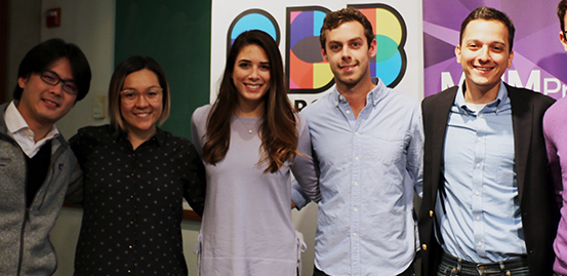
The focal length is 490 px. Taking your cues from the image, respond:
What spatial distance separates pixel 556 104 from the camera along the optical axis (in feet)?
5.65

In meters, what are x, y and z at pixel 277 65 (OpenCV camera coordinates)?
(-0.02, -0.28, 1.91)

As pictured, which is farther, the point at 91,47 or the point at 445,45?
the point at 91,47

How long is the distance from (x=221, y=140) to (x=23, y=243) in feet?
2.52

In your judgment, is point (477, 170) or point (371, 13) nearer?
point (477, 170)

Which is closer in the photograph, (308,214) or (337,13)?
(337,13)

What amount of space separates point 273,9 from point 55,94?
121 centimetres

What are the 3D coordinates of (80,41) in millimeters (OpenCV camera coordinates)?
(-1534, -730, 3855)

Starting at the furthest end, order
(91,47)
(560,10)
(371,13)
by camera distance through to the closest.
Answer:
(91,47) → (371,13) → (560,10)

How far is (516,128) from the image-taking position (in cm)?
171

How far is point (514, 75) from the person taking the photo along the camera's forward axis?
2184 millimetres

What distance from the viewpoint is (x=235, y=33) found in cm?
269

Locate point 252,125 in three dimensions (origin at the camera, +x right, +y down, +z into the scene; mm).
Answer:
(-118, -47, 1924)

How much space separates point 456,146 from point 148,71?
120 centimetres

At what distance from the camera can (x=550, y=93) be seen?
214 cm

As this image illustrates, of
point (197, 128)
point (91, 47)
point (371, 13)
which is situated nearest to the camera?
point (197, 128)

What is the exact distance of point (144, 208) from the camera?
178cm

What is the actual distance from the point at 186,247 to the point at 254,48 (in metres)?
1.92

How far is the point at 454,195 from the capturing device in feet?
5.82

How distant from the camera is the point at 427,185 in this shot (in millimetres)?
1828

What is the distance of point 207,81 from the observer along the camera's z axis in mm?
3406

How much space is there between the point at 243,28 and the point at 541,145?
1609 mm

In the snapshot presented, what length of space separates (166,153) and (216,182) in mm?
219
